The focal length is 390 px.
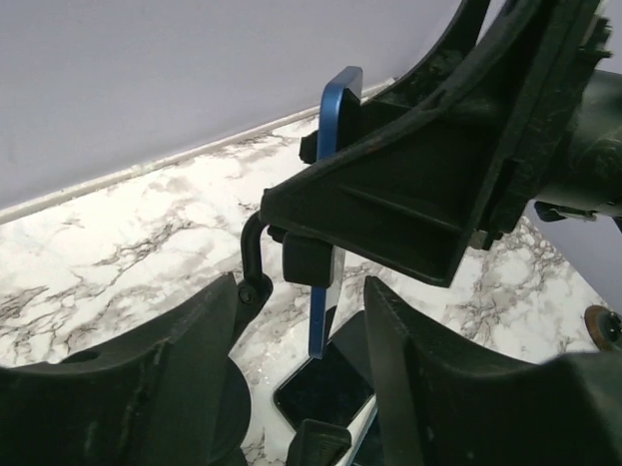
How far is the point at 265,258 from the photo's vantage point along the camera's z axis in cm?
43.4

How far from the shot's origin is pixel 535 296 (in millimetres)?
593

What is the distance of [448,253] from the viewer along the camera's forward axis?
0.142 meters

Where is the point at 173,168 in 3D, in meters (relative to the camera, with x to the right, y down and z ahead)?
(-0.156, -0.074, 0.446)

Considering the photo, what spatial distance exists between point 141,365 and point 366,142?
0.101m

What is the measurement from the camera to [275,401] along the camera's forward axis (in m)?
0.357

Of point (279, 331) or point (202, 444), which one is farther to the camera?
point (279, 331)

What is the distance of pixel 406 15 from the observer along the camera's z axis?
59.0cm

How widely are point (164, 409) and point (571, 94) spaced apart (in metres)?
0.141

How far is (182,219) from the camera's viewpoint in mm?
417

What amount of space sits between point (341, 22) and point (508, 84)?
43.2 centimetres

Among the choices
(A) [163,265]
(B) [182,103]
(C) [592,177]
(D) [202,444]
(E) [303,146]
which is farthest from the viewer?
(B) [182,103]

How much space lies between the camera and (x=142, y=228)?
394 millimetres

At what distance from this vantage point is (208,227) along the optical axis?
16.73 inches

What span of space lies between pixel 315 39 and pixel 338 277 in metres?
0.379

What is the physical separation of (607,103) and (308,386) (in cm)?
32.3

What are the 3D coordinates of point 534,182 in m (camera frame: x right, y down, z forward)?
(0.079, -0.018, 0.137)

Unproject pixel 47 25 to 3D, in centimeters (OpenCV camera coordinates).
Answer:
(-17.4, -13.7, 26.0)

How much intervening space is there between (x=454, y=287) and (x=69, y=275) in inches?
17.79

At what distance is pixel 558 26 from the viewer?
100 mm

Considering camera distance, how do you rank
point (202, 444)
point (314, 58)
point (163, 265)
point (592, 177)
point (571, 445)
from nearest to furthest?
point (571, 445)
point (202, 444)
point (592, 177)
point (163, 265)
point (314, 58)

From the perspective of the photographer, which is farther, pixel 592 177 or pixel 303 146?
pixel 303 146

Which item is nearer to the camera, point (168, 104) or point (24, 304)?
point (24, 304)
